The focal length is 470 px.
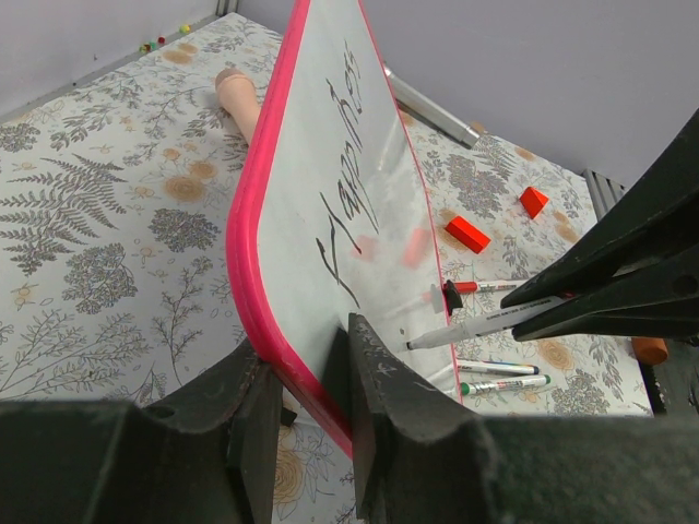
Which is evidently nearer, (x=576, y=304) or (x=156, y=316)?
(x=576, y=304)

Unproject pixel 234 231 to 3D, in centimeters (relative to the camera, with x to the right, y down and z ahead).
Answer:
(-2.6, -0.7, 10.5)

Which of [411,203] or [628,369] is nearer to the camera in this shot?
[411,203]

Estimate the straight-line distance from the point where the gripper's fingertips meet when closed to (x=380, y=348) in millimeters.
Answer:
42

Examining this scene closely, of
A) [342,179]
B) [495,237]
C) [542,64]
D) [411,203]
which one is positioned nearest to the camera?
[342,179]

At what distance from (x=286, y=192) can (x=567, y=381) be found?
17.03 inches

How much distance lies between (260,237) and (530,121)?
87.0cm

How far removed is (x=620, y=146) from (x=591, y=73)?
0.493 feet

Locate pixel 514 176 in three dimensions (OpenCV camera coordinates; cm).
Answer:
(26.4, -13.7, 77.0)

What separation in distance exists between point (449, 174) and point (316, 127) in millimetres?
539

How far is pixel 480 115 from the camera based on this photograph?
878mm

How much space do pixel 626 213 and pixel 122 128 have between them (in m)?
0.480

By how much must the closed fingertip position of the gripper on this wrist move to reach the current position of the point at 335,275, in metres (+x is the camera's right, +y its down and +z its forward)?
(0.007, -0.016, 0.009)

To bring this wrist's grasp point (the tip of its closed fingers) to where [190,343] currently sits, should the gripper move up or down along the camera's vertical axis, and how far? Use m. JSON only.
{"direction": "down", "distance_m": 0.041}

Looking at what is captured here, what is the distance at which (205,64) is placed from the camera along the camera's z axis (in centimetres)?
66.0

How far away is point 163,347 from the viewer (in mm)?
333

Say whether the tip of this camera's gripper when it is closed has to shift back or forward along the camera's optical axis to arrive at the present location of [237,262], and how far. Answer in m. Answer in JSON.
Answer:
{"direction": "back", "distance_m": 0.047}

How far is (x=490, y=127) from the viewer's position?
889 millimetres

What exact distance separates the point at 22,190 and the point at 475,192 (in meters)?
0.548

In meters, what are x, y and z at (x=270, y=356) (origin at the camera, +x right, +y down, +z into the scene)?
(-0.018, 0.021, 0.103)

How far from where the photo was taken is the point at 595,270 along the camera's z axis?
0.702 feet

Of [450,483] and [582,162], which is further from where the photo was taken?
[582,162]

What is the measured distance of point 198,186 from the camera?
47.1 centimetres

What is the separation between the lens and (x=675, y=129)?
2.729 feet

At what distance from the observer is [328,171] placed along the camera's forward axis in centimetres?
18.1

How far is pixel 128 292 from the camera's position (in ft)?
1.164

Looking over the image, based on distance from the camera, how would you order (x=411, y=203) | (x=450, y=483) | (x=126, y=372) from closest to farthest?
(x=450, y=483) → (x=126, y=372) → (x=411, y=203)
